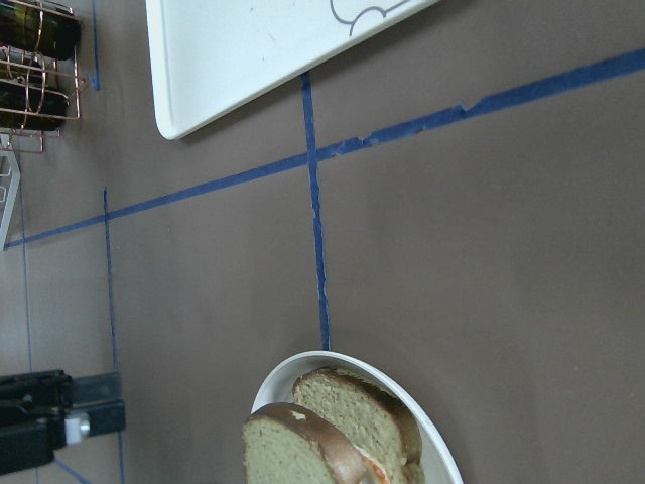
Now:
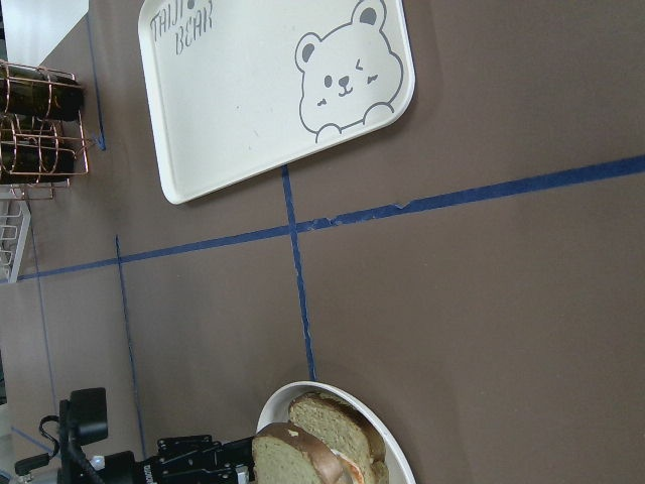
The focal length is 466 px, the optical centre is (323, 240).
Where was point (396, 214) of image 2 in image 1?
[458, 119]
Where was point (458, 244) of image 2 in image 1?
[551, 152]
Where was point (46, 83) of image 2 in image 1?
[38, 9]
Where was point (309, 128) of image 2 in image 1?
[342, 19]
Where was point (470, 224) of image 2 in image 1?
[573, 120]
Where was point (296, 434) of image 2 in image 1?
[303, 417]
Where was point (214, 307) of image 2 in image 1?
[208, 264]
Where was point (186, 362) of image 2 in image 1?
[173, 334]
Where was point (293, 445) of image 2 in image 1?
[298, 431]
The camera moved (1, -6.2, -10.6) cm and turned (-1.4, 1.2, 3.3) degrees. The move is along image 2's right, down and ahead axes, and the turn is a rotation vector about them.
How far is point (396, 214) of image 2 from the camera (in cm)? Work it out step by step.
In image 1: (458, 119)
Lens distortion: small
Corrected for the turn = (458, 119) rotated by (1.4, -1.2, -3.3) degrees = (441, 100)
Disparity in y = 100 - 214 = -114 px
Pixels from centre = 100 - 240 = -140 px
Depth = (focal length × move down - pixels from centre × move ahead) / disparity = (466 × (-6.2) - (-140) × (-10.6)) / (-114) = (-2889.2 - 1484) / (-114) = -4373.2 / (-114) = 38.4 cm
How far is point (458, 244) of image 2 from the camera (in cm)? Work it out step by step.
In image 1: (551, 152)
Lens distortion: small
Corrected for the turn = (551, 152) rotated by (1.4, -1.2, -3.3) degrees = (534, 128)
Disparity in y = 128 - 244 = -116 px
Pixels from centre = 128 - 240 = -112 px
Depth = (focal length × move down - pixels from centre × move ahead) / disparity = (466 × (-6.2) - (-112) × (-10.6)) / (-116) = (-2889.2 - 1187.2) / (-116) = -4076.4 / (-116) = 35.1 cm
